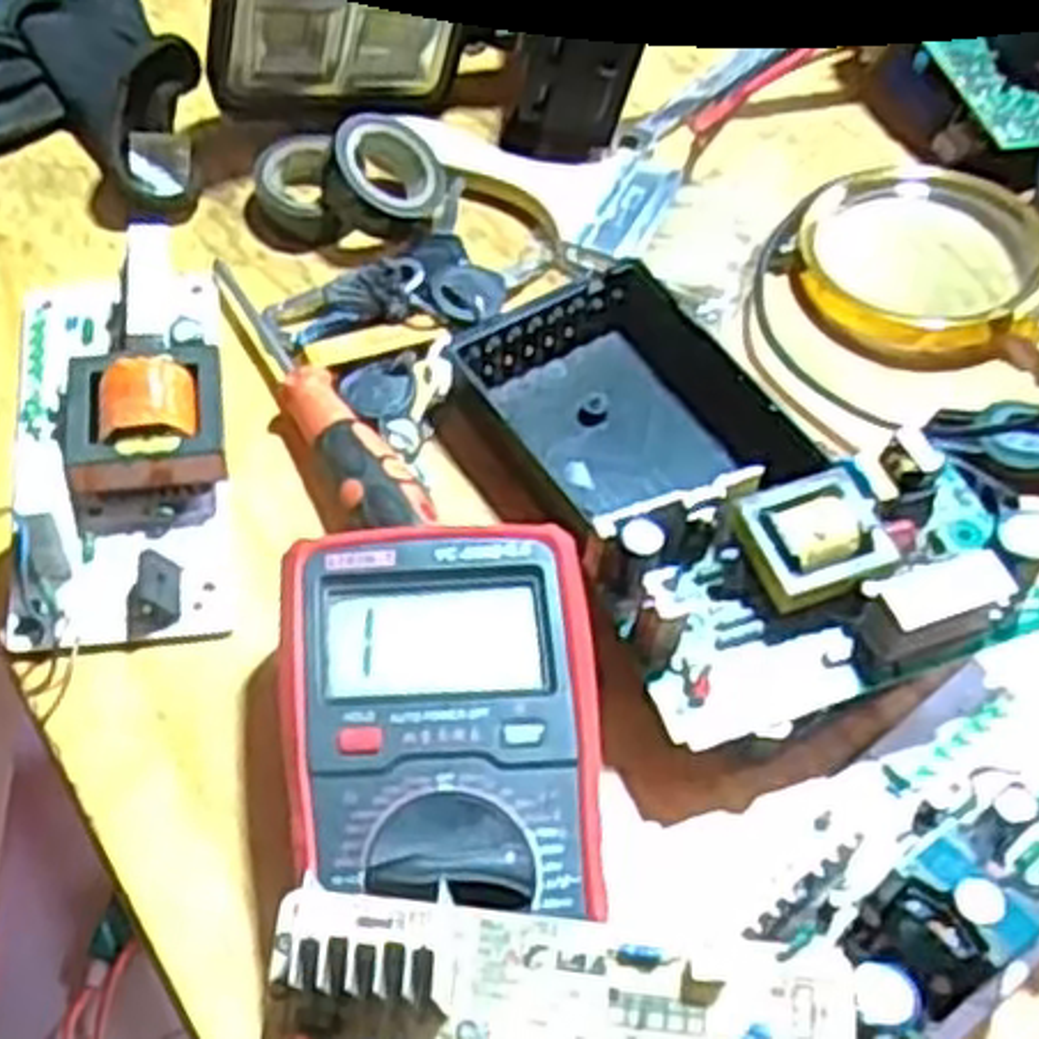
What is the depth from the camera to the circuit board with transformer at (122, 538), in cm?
49.7
